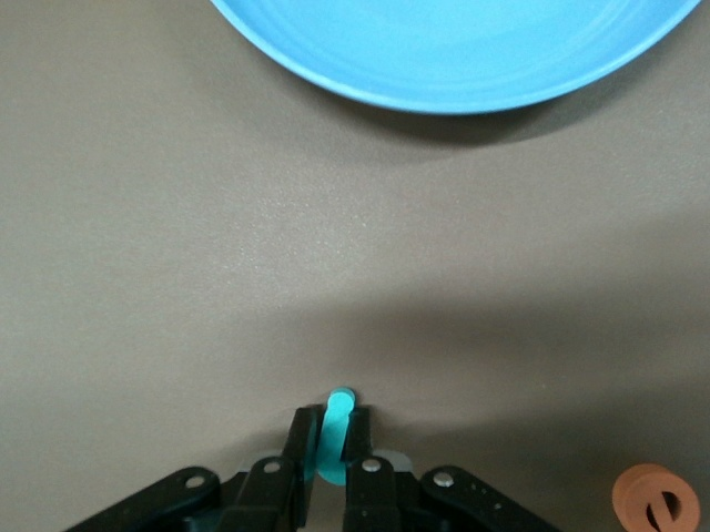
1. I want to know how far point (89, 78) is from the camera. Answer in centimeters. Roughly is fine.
I'd estimate 17 centimeters.
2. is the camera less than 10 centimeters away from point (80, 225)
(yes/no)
no
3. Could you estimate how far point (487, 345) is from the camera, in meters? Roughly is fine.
The depth is 0.16 meters.
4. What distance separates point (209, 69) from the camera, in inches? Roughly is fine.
About 7 inches.
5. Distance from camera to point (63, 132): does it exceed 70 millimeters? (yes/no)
yes
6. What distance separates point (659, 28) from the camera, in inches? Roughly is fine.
Somewhere near 5 inches.
